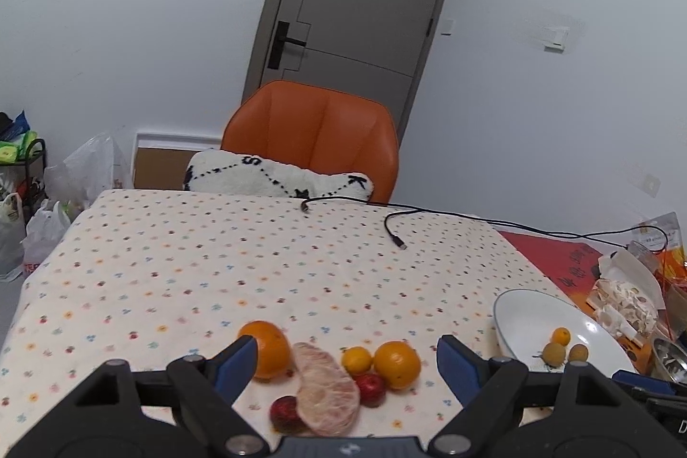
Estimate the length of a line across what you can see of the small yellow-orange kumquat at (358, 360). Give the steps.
Physical span: about 2.4 cm
Edges: (341, 363), (372, 358)
Apparent span = sqrt((372 - 341)^2 + (363 - 358)^2) = 31 px
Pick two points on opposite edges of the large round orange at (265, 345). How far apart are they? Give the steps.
Physical span: about 4.4 cm
Edges: (256, 320), (278, 377)
Apparent span = sqrt((278 - 256)^2 + (377 - 320)^2) = 61 px
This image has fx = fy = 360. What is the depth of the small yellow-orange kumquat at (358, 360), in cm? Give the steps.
Depth = focal length * physical span / apparent span = 360 * 2.4 / 31 = 27.9 cm
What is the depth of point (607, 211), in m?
0.835
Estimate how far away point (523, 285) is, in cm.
50.1
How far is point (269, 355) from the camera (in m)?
0.232
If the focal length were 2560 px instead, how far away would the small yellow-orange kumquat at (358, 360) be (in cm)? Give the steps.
Depth = focal length * physical span / apparent span = 2560 * 2.4 / 31 = 198.2 cm
